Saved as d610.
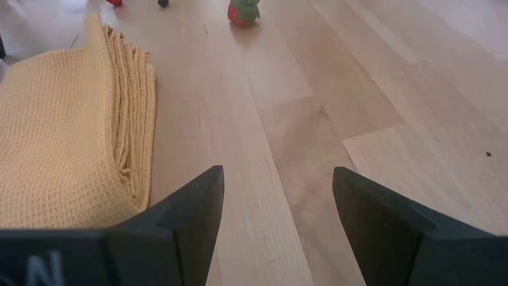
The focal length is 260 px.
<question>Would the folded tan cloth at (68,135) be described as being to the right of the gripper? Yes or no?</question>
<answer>No.</answer>
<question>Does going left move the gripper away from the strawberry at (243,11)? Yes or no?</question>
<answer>No.</answer>
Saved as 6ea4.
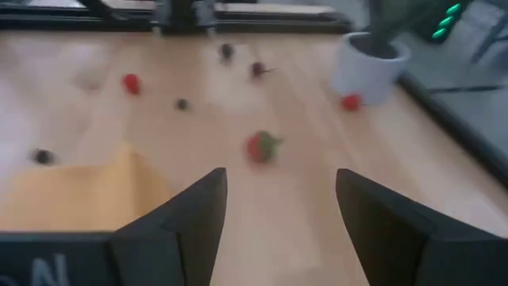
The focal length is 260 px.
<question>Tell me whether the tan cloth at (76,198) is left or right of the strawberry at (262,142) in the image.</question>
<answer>left</answer>
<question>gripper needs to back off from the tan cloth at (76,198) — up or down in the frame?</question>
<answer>up</answer>
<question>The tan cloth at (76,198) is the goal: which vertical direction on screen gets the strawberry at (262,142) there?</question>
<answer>down</answer>
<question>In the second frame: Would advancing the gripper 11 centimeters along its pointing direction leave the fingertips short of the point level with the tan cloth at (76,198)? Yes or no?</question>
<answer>No.</answer>
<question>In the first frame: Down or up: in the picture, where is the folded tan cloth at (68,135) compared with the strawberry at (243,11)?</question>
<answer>down</answer>
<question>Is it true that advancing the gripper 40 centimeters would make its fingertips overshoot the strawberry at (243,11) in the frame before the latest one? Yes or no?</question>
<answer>Yes.</answer>
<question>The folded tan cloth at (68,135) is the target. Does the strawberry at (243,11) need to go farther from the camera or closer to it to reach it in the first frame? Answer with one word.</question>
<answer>closer</answer>
